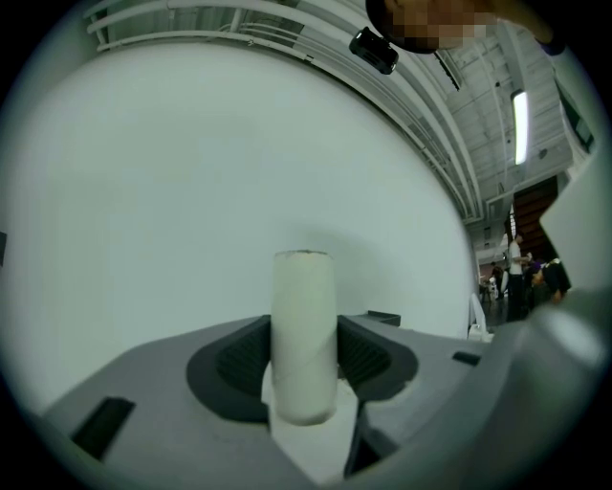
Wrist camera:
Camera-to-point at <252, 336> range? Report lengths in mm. 81
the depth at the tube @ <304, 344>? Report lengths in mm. 89
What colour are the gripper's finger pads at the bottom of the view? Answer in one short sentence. The gripper's finger pads are black.
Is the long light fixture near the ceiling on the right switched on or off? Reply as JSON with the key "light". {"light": "on"}
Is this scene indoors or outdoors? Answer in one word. Indoors
